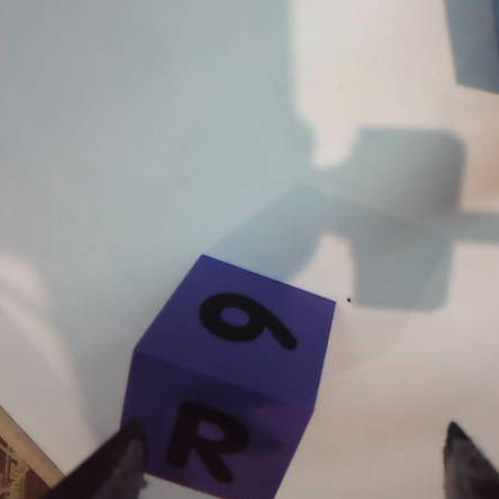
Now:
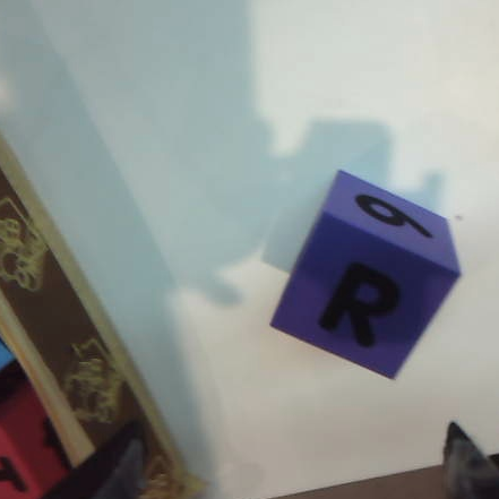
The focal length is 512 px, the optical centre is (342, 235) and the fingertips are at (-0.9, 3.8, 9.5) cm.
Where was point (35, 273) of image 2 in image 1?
out of view
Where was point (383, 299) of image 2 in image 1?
[229, 436]
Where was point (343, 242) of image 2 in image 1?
[169, 379]
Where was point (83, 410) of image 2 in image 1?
out of view
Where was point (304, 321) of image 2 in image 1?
[150, 458]
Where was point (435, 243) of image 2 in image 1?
[295, 358]
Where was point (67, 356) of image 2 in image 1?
out of view
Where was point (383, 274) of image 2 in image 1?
[222, 411]
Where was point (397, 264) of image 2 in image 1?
[237, 401]
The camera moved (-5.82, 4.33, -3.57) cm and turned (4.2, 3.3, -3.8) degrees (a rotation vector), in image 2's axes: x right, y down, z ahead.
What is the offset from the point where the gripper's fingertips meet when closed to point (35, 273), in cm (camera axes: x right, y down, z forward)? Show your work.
In image 1: out of view, so can't triangulate
Estimated depth ≈ 22.4 cm
Right of the camera = (x - centre x) * depth / focal length = (35 - 342) * 22.4 / 512 = -13.4 cm
Down from the camera = (y - centre y) * depth / focal length = (273 - 235) * 22.4 / 512 = 1.7 cm
From the fingertips = (right, down, depth) - fingertips = (-13.4, 1.7, 22.4) - (-0.9, 3.8, 9.5) = (-12.5, -2.1, 12.9) cm
Is that point where the fingertips would close? no
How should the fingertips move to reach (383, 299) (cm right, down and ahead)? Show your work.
In image 1: (229, 436)
Lens distortion: small
With the camera's turn undone = (229, 436) rotated by (-4.2, -3.3, 3.8) degrees = (178, 475)
Disparity in x = 178 - 383 = -205 px
Pixels from centre = 178 - 342 = -164 px
Depth = (focal length * move right - pixels from centre * move ahead) / disparity = (512 * (-5.82) - (-164) * (-3.57)) / (-205) = (-2979.84 - 585.48) / (-205) = -3565.32 / (-205) = 17.4 cm
Right of the camera = (x - centre x) * depth / focal length = (383 - 342) * 17.4 / 512 = 1.4 cm
Down from the camera = (y - centre y) * depth / focal length = (299 - 235) * 17.4 / 512 = 2.2 cm
From the fingertips = (right, down, depth) - fingertips = (1.4, 2.2, 17.4) - (-0.9, 3.8, 9.5) = (2.3, -1.6, 7.9) cm
Is that point where the fingertips would close? no
